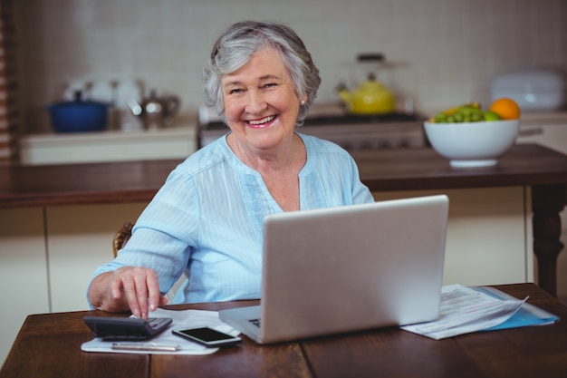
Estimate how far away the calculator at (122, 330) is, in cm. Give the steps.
Opposite edges: (83, 320), (172, 322)
Actual size ≈ 15.5 cm
Size in pixels = √((172 − 83)² + (322 − 320)²) = 89 px
Focal length ≈ 850 px
Distance from the camera = focal length × actual size / size in pixels = 850 × 15.5 / 89 = 148.0 cm
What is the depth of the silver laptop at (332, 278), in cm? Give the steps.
Opposite edges: (218, 314), (442, 286)
Actual size ≈ 37.4 cm
Size in pixels = √((442 − 218)² + (314 − 286)²) = 226 px
Distance from the camera = focal length × actual size / size in pixels = 850 × 37.4 / 226 = 140.7 cm
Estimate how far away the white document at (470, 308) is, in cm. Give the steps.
Opposite edges: (401, 328), (525, 301)
Actual size ≈ 23.3 cm
Size in pixels = √((525 − 401)² + (328 − 301)²) = 127 px
Distance from the camera = focal length × actual size / size in pixels = 850 × 23.3 / 127 = 155.9 cm
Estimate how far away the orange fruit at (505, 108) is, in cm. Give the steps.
Opposite edges: (489, 109), (520, 109)
Actual size ≈ 10.0 cm
Size in pixels = 520 − 489 = 31 px
Distance from the camera = focal length × actual size / size in pixels = 850 × 10.0 / 31 = 274.2 cm
